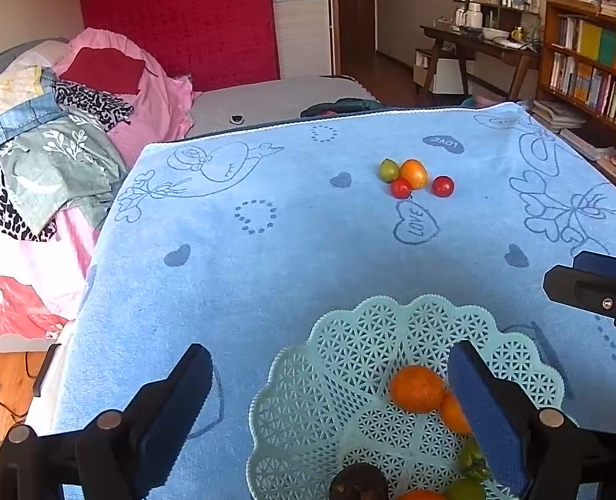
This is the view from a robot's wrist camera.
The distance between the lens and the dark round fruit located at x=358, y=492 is 6.9 inches.
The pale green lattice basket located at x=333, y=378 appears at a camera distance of 9.6 inches.
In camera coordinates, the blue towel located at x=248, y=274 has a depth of 13.9 inches.
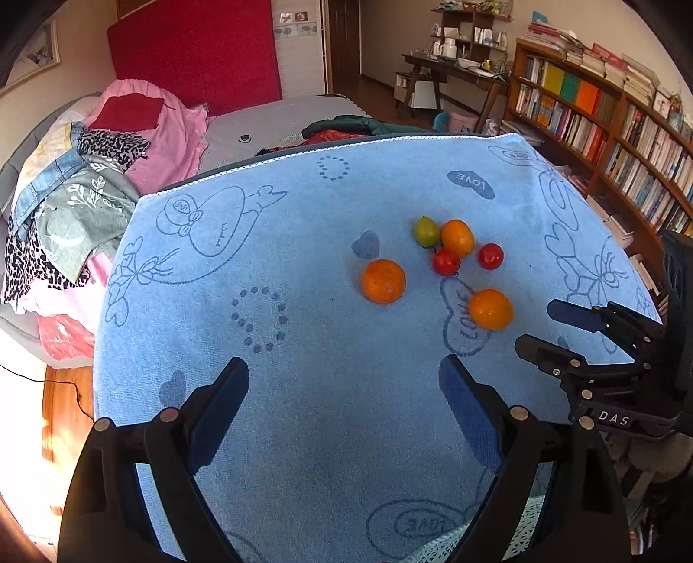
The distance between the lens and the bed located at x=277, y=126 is 52.2 inches.
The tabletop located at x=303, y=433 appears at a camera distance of 6.9 inches.
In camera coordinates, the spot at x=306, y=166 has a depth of 14.7 inches.
